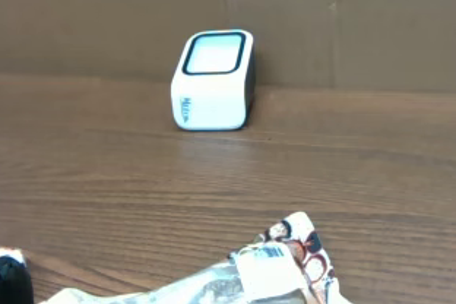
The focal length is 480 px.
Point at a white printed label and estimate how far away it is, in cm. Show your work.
Pixel: (269, 271)
Endpoints: (241, 279), (294, 262)
Size in the image = √((294 − 241)² + (279 − 262)²) = 56 px
Actual size ≈ 3.6 cm
Distance = focal length × actual size / size in the image = 480 × 3.6 / 56 = 30.9 cm
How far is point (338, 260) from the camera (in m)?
0.353
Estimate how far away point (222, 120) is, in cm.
55.7
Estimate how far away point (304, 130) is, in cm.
54.5
